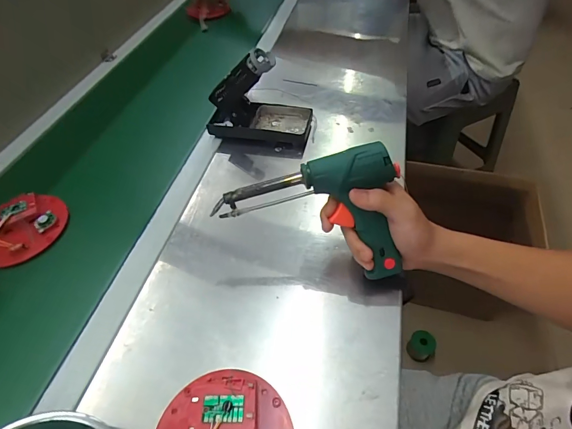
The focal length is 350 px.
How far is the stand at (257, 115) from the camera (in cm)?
56.1
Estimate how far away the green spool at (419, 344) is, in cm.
101.3
